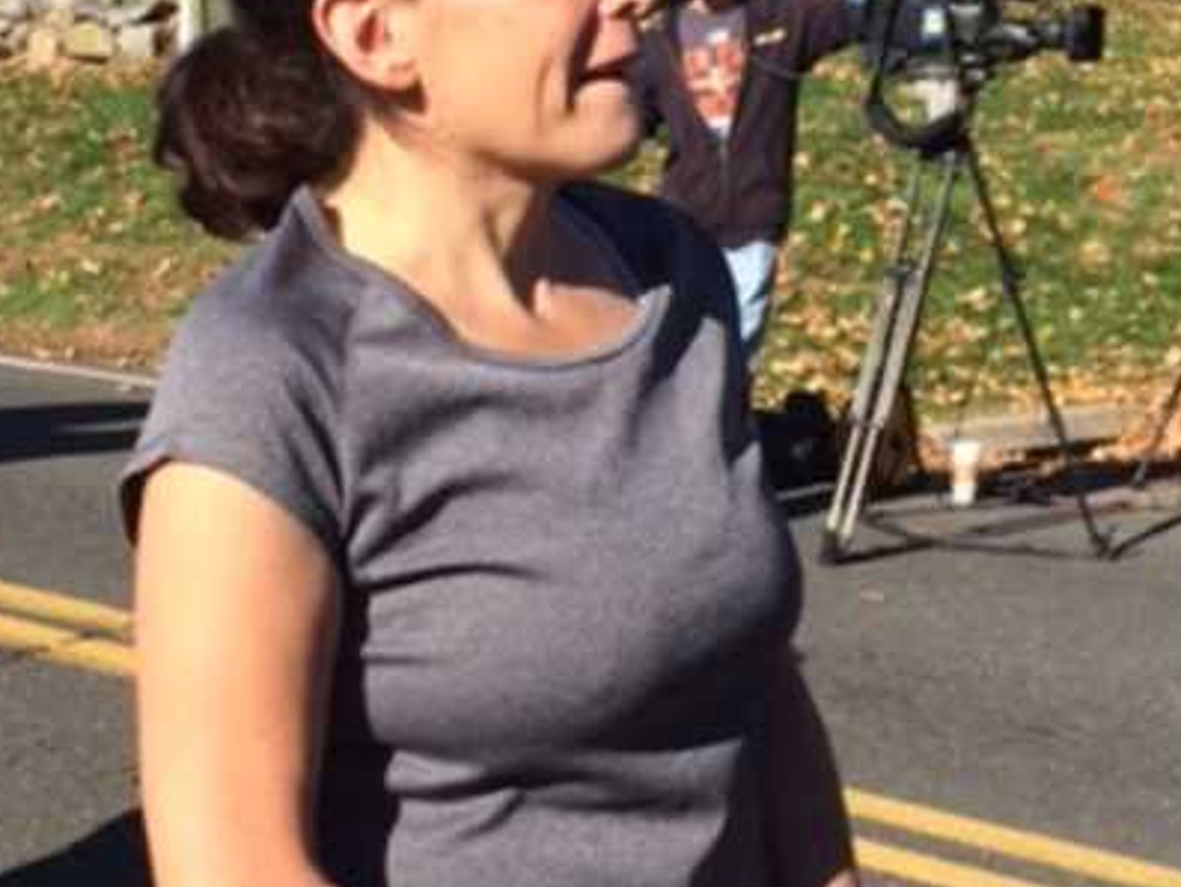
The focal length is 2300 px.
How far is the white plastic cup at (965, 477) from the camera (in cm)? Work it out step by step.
Endpoints: (965, 436), (965, 508)
True size ≈ 23.1 cm
Size in the image = 508 - 436 = 72 px
Distance = focal length × true size / size in the image = 2300 × 23.1 / 72 = 737.9 cm
